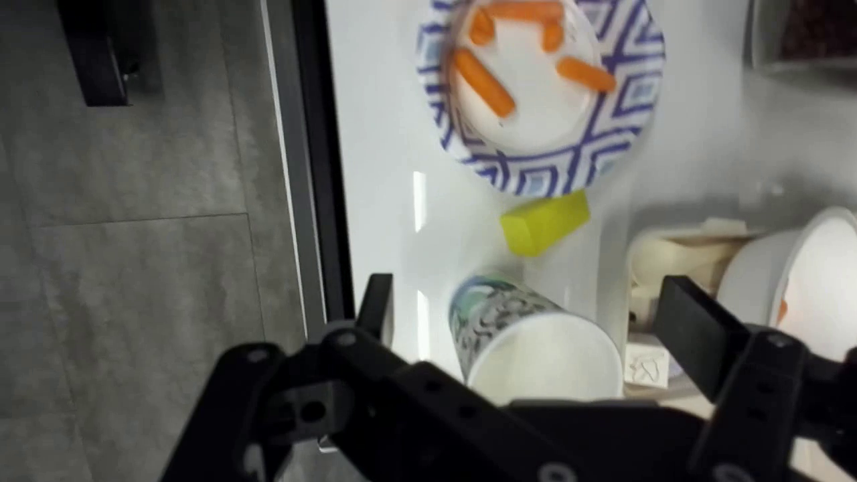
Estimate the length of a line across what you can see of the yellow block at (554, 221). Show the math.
Real span ≈ 6.5 cm
Endpoints: (505, 238), (588, 210)
Apparent span = √((588 - 505)² + (238 - 210)²) = 88 px
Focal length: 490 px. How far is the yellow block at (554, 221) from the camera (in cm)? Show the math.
Depth = focal length × real span / apparent span = 490 × 6.5 / 88 = 36.2 cm
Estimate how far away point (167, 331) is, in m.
1.21
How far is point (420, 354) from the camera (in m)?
0.37
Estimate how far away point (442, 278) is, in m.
0.35
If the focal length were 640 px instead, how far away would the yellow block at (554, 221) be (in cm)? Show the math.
Depth = focal length × real span / apparent span = 640 × 6.5 / 88 = 47.3 cm
